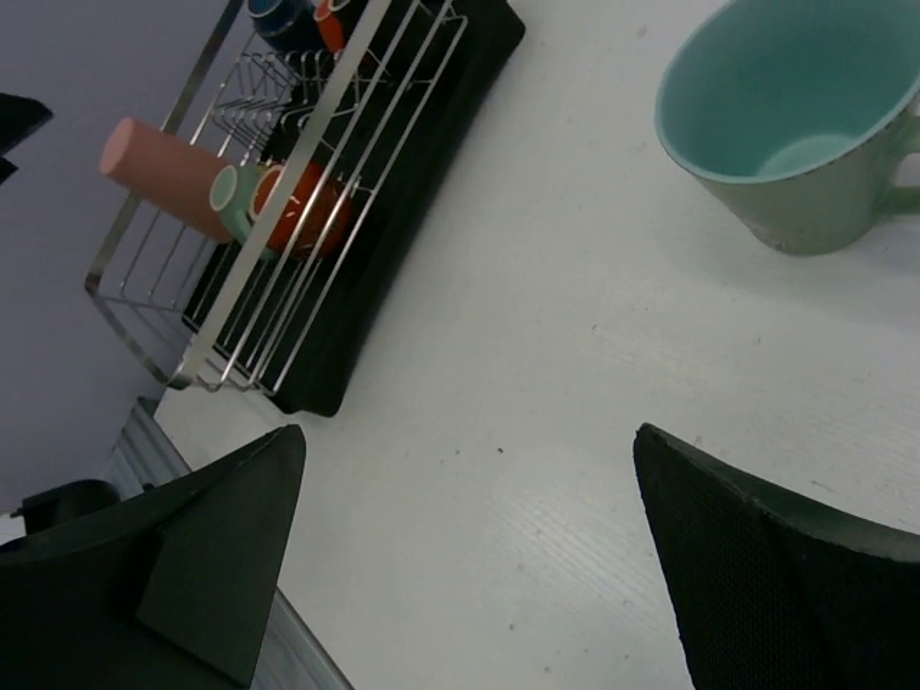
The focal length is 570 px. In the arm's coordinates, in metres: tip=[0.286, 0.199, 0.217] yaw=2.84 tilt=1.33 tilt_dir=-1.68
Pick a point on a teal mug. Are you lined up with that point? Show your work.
Teal mug: at (787, 99)
Spot straight below the gripper: (706, 505)
Offset right in the picture ~ 0.086 m
Offset up in the picture ~ 0.195 m
Picture right, in the arm's axes = (cos(yaw), sin(yaw)) = (cos(2.84), sin(2.84)) = (-0.955, 0.297)
Picture up, in the arm's axes = (-sin(yaw), cos(yaw)) = (-0.297, -0.955)
Move = offset right * picture right + offset up * picture up = 0.086 * (-0.955, 0.297) + 0.195 * (-0.297, -0.955) = (-0.140, -0.161) m
Target = tip + move = (0.286, 0.199) + (-0.140, -0.161) = (0.146, 0.038) m
Length of the move = sqrt((-0.140)**2 + (-0.161)**2) = 0.213 m
Lined up (within 0.02 m)? 0.213 >= 0.02, so no
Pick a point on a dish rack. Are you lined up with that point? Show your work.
Dish rack: at (295, 308)
Spot straight below the gripper: (706, 505)
Offset right in the picture ~ -0.297 m
Offset up in the picture ~ 0.180 m
Picture right, in the arm's axes = (cos(yaw), sin(yaw)) = (cos(2.84), sin(2.84)) = (-0.955, 0.297)
Picture up, in the arm's axes = (-sin(yaw), cos(yaw)) = (-0.297, -0.955)
Move = offset right * picture right + offset up * picture up = -0.297 * (-0.955, 0.297) + 0.180 * (-0.297, -0.955) = (0.230, -0.260) m
Target = tip + move = (0.286, 0.199) + (0.230, -0.260) = (0.516, -0.061) m
Length of the move = sqrt(0.230**2 + (-0.260)**2) = 0.347 m
Lined up (within 0.02 m)? 0.347 >= 0.02, so no
